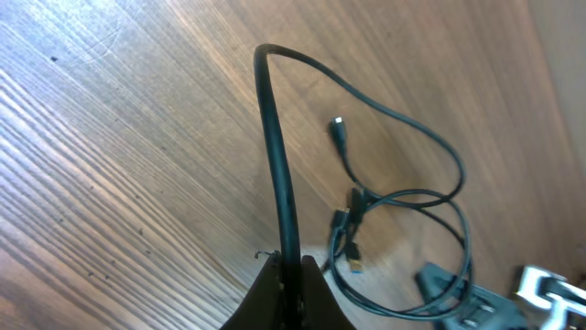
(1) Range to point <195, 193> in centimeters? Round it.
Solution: 28 cm
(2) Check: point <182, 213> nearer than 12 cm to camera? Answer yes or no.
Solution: no
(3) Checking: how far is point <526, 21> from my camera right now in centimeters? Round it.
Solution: 40 cm
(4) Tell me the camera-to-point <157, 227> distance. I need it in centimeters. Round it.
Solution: 28 cm
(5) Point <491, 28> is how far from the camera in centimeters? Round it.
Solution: 38 cm
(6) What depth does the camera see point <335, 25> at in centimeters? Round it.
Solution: 30 cm
